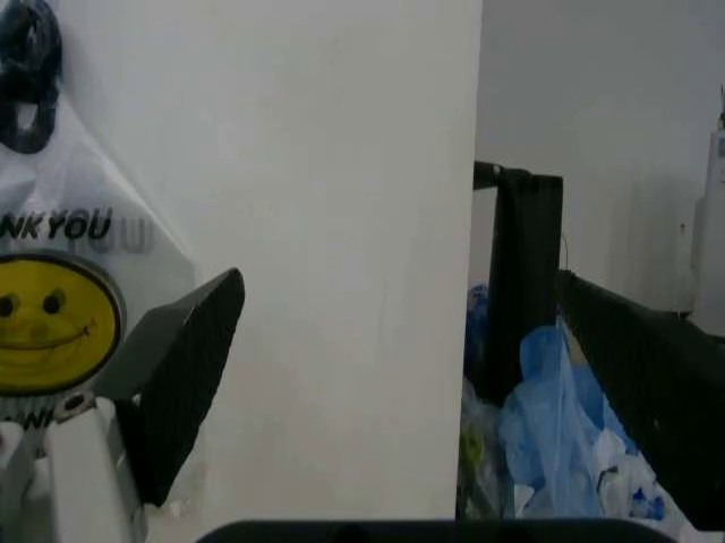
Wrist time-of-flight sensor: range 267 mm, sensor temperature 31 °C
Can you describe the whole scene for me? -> Two dark, ridged gripper fingers are spread apart in front of a large plain white surface. On the left is a clear plastic bag with a yellow smiley face and thank-you lettering, and on the right are crumpled blue and clear plastic bags below a hanging black strip. A pale wall fills the background at the upper right.
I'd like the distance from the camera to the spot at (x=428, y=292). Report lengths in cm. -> approximately 49.7 centimeters
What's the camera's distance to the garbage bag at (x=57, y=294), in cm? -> approximately 38.6 centimeters
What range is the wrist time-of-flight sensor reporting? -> 267 mm
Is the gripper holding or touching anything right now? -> The gripper's jaws are open and don't appear to be holding anything.
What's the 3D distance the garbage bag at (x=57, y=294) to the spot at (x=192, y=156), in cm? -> approximately 17.8 centimeters
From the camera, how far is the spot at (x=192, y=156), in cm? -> approximately 42.4 centimeters
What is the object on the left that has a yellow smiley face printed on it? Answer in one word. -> Bag
